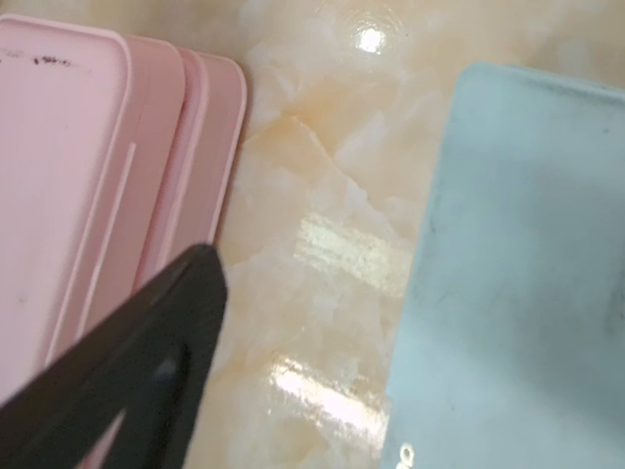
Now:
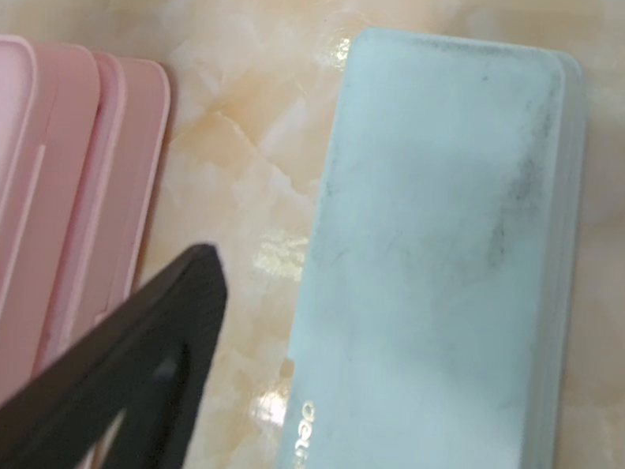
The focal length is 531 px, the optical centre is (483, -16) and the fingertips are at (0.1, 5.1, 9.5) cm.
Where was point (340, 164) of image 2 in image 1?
[445, 201]
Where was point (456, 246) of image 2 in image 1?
[570, 304]
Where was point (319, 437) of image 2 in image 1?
out of view
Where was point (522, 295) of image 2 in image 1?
out of view
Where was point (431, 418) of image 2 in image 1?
out of view
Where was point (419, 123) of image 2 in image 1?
[531, 170]
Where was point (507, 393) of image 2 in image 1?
out of view
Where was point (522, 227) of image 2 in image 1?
out of view
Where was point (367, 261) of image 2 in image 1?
[472, 307]
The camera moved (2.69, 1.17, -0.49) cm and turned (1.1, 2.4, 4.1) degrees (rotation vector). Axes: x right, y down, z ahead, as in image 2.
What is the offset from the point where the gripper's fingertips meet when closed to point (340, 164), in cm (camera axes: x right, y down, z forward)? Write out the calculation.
Match in image 1: (445, 201)
Lens distortion: small
With the camera's turn undone = (445, 201) rotated by (-1.1, -2.4, -4.1) degrees = (438, 217)
Parallax in x = 438 - 340 = 98 px
Pixels from centre = 438 - 483 = -45 px
Depth = (focal length * move right - pixels from centre * move ahead) / parallax = (531 * 2.69 - (-45) * (-0.49)) / 98 = (1428.39 - 22.05) / 98 = 1406.34 / 98 = 14.4 cm
Right of the camera: about -3.9 cm
Down from the camera: about 4.6 cm
Offset = (right, down, depth) - fingertips = (-3.9, 4.6, 14.4) - (0.1, 5.1, 9.5) = (-4.0, -0.5, 4.9) cm
Between the fingers? no
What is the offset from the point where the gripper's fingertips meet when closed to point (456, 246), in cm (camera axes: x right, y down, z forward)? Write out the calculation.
Match in image 1: (570, 304)
Lens distortion: small
With the camera's turn undone = (570, 304) rotated by (-1.1, -2.4, -4.1) degrees = (571, 309)
Parallax in x = 571 - 456 = 115 px
Pixels from centre = 571 - 483 = 88 px
Depth = (focal length * move right - pixels from centre * move ahead) / parallax = (531 * 2.69 - 88 * (-0.49)) / 115 = (1428.39 - (-43.12)) / 115 = 1471.51 / 115 = 12.8 cm
Right of the camera: about -0.7 cm
Down from the camera: about 5.9 cm
Offset = (right, down, depth) - fingertips = (-0.7, 5.9, 12.8) - (0.1, 5.1, 9.5) = (-0.8, 0.8, 3.3) cm
Between the fingers? no
